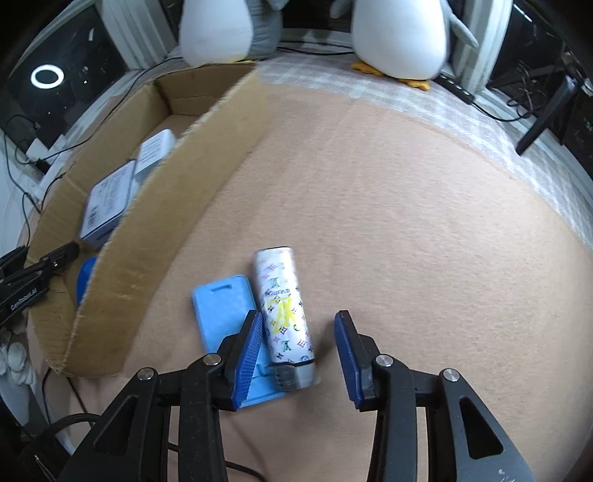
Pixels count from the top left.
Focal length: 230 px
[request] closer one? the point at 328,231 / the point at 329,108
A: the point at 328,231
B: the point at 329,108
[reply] A
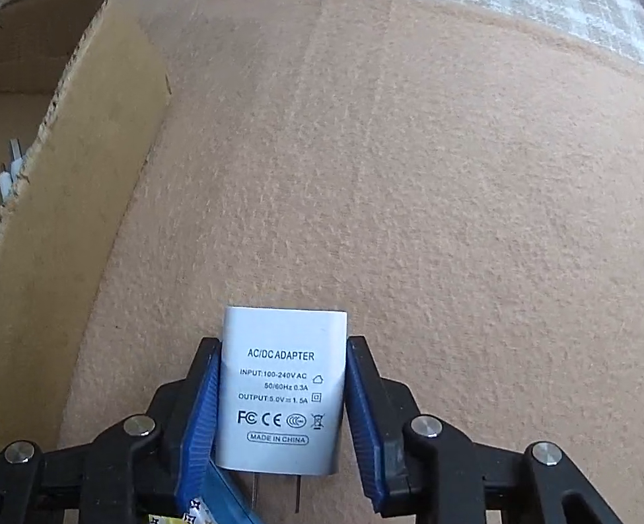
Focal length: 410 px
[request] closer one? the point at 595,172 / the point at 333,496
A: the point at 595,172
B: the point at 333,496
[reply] B
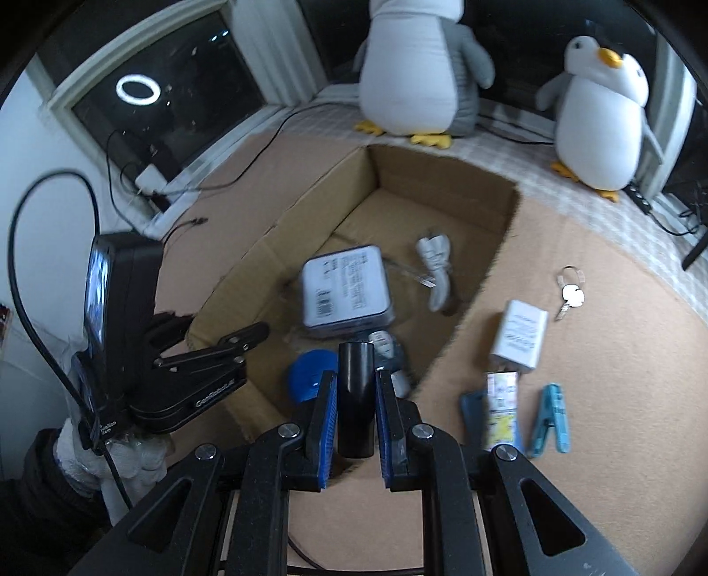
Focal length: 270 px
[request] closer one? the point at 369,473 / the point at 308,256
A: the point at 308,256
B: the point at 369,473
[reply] B
